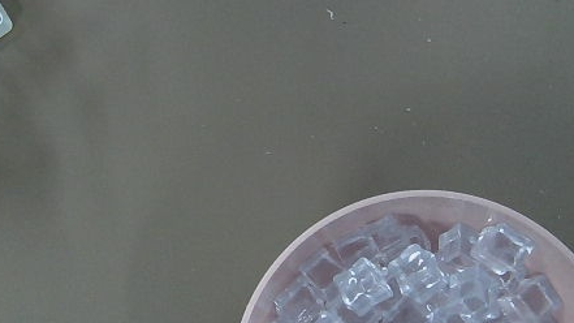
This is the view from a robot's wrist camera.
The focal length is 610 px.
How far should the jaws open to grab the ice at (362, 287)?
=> Approx. 2.7 centimeters.
